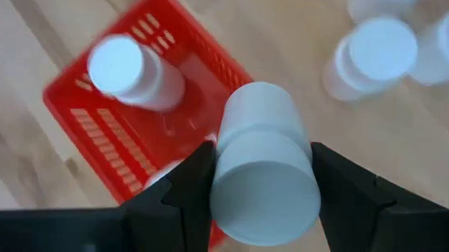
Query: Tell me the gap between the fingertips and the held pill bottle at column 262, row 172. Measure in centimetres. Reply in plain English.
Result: Around 3.4 centimetres to the held pill bottle at column 262, row 172.
